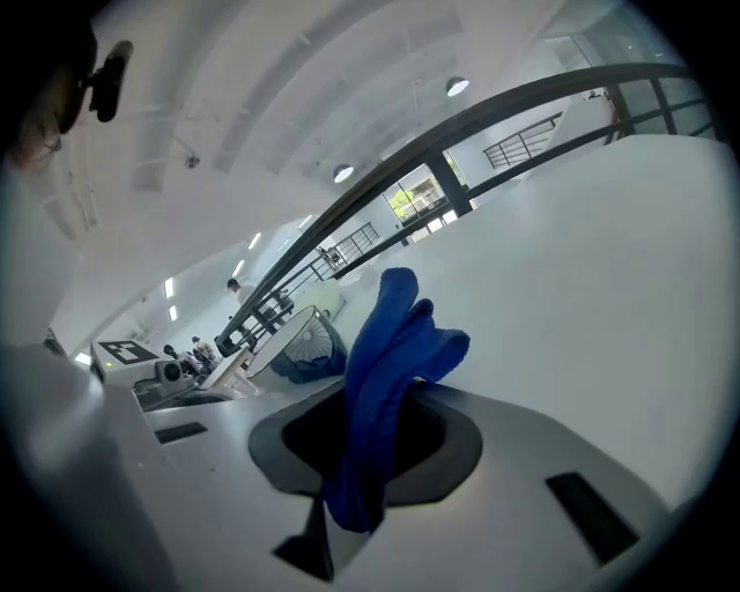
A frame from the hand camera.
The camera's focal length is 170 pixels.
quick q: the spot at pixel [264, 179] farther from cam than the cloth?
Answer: yep
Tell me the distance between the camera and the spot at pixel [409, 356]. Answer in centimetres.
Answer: 8.8 centimetres
